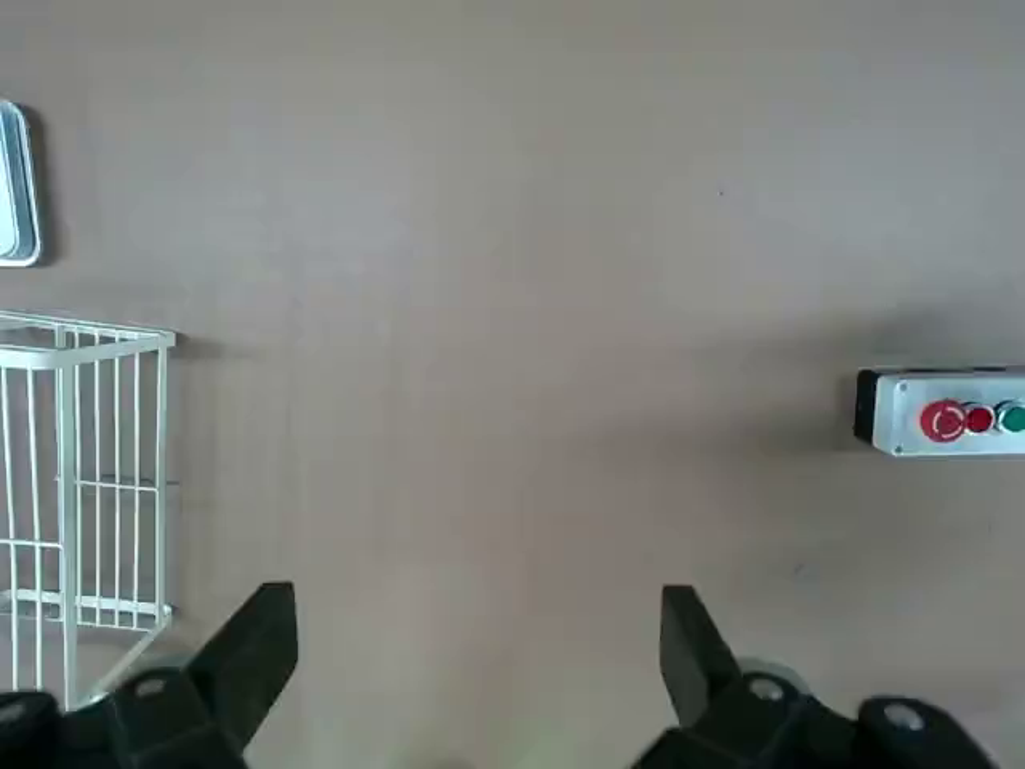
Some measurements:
| the small red button located at (940, 420) width across | 3.6 cm |
